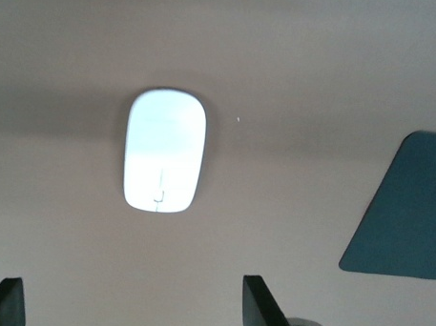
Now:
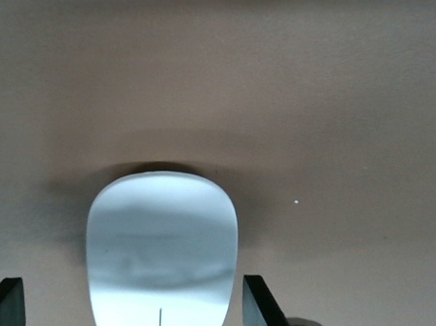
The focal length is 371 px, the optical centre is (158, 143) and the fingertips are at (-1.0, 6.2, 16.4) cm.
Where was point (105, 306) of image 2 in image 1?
[133, 165]
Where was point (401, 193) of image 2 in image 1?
[295, 120]
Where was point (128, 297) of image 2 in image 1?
[146, 159]
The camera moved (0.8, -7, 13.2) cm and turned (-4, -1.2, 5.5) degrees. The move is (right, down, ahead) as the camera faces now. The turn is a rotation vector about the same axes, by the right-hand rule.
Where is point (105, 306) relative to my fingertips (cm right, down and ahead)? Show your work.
Match in image 1: (133, 165)
Lens distortion: small
Without the rotation = (133, 165) rotated by (4, 1.2, -5.5) degrees = (142, 141)
Disparity in y = 141 - 306 = -165 px
Pixels from centre = 141 - 143 = -2 px
Depth = (focal length * move down - pixels from centre * move ahead) / disparity = (371 * (-7) - (-2) * 13.2) / (-165) = (-2597 - (-26.4)) / (-165) = -2570.6 / (-165) = 15.6 cm
Right of the camera = (x - centre x) * depth / focal length = (105 - 158) * 15.6 / 371 = -2.2 cm
Down from the camera = (y - centre y) * depth / focal length = (306 - 143) * 15.6 / 371 = 6.9 cm
From the fingertips = (right, down, depth) - fingertips = (-2.2, 6.9, 15.6) - (-1.0, 6.2, 16.4) = (-1.2, 0.7, -0.8) cm
Between the fingers? yes
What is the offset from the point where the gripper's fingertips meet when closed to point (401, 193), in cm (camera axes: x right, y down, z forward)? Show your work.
Match in image 1: (295, 120)
Lens distortion: small
Without the rotation = (295, 120) rotated by (4, 1.2, -5.5) degrees = (301, 80)
Disparity in y = 80 - 193 = -113 px
Pixels from centre = 80 - 143 = -63 px
Depth = (focal length * move down - pixels from centre * move ahead) / disparity = (371 * (-7) - (-63) * 13.2) / (-113) = (-2597 - (-831.6)) / (-113) = -1765.4 / (-113) = 15.6 cm
Right of the camera = (x - centre x) * depth / focal length = (401 - 158) * 15.6 / 371 = 10.2 cm
Down from the camera = (y - centre y) * depth / focal length = (193 - 143) * 15.6 / 371 = 2.1 cm
From the fingertips = (right, down, depth) - fingertips = (10.2, 2.1, 15.6) - (-1.0, 6.2, 16.4) = (11.2, -4.1, -0.8) cm
Between the fingers? no
